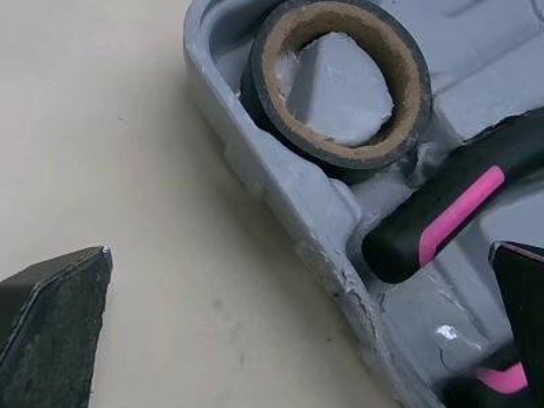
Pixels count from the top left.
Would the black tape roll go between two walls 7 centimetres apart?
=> yes
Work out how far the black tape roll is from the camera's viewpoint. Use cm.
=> 11.0
